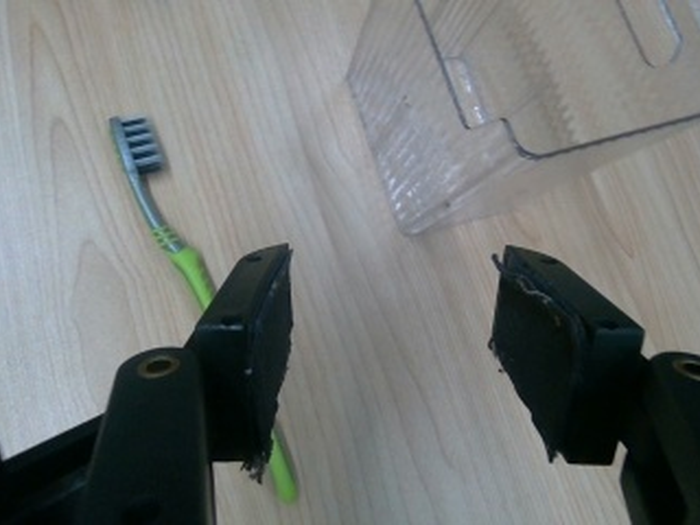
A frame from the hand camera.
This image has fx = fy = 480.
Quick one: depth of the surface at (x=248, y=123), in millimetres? about 239mm
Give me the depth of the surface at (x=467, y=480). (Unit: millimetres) about 227mm
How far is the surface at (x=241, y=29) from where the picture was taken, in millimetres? about 252mm
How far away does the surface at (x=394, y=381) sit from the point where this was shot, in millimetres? about 228mm
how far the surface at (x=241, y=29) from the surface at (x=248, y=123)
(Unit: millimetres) about 56mm
